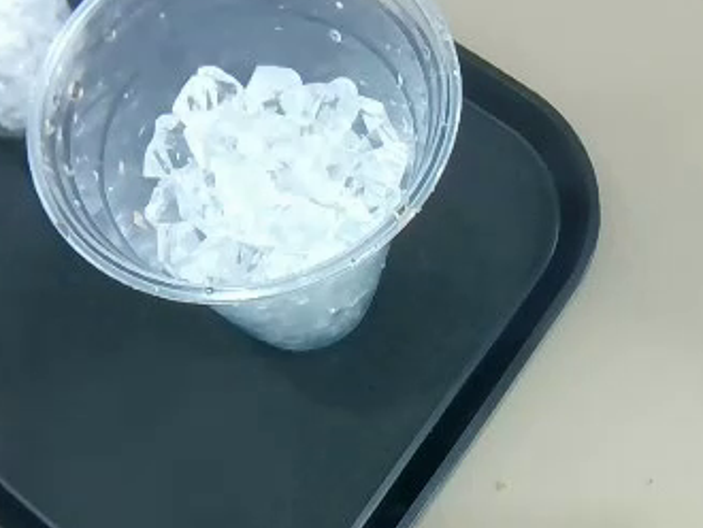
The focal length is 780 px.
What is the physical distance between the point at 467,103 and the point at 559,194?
0.054 meters

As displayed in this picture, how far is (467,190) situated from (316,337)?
0.275 ft

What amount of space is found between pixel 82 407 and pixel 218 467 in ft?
0.207

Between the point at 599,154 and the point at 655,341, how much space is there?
79 mm

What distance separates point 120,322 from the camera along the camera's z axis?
30.6 cm

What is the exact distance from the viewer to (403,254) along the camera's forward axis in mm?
298

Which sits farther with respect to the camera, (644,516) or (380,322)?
(380,322)

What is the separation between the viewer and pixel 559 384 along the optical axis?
275mm

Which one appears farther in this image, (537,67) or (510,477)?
(537,67)

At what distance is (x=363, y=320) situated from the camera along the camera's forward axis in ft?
0.962

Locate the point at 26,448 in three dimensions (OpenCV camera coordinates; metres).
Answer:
(-0.135, 0.071, 0.295)

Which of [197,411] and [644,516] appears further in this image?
[197,411]

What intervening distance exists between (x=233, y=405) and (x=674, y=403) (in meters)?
0.167

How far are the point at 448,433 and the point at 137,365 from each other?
4.91 inches

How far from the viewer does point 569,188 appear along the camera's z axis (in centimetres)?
29.4

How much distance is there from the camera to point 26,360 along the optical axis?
12.04 inches

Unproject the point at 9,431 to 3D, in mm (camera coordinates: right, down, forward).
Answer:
(-143, 65, 298)

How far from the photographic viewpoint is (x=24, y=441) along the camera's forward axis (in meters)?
0.296

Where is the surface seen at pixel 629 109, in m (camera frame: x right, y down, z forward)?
(0.113, -0.067, 0.305)

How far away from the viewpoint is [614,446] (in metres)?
0.267

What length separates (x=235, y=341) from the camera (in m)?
0.297
